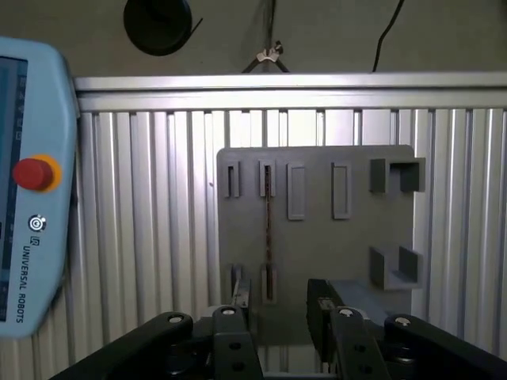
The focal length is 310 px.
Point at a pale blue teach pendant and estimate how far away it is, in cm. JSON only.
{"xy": [31, 198], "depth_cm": 30.1}
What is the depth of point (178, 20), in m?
1.071
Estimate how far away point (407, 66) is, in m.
1.106
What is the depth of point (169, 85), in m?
0.326
